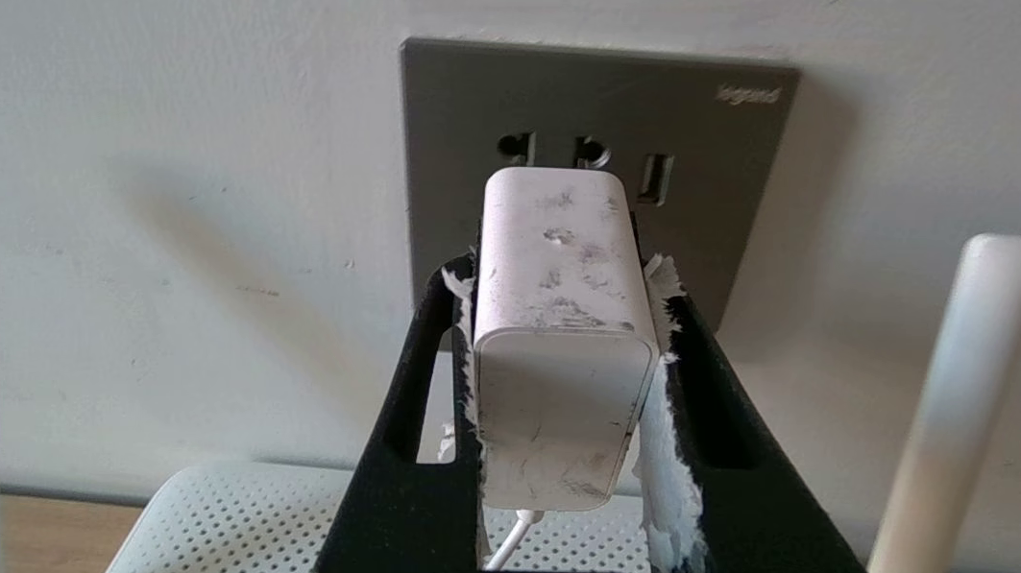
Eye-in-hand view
Any idea how wide the adapter at (559, 334) is in cm? Digits only. 3
wondering how long the adapter at (559, 334) is
Report lengths in cm. Digits only. 7
Measure how far the wall socket at (698, 171) and the router at (208, 546) are from each other. Report lengths in cm. Digits only. 20
Estimate the distance between the camera and the wall socket at (698, 171). Report lengths in cm. Digits only. 16
Which is the closer of the two, the adapter at (559, 334) or the router at (208, 546)? adapter
